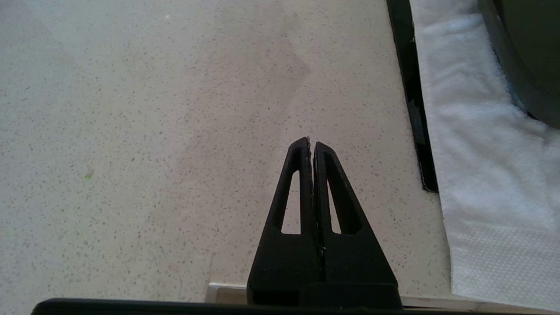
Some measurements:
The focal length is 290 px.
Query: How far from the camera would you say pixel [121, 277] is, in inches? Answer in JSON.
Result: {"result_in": 10}
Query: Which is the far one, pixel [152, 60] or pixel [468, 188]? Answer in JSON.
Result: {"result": "pixel [152, 60]"}
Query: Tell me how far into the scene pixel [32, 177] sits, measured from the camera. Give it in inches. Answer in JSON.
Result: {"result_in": 12}
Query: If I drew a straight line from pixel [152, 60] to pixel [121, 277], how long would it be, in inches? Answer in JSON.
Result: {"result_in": 11}
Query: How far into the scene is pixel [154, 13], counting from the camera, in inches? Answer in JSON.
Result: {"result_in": 17}
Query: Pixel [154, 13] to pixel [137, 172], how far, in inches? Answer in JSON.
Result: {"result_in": 11}
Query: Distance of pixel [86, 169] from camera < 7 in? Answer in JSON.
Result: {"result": false}
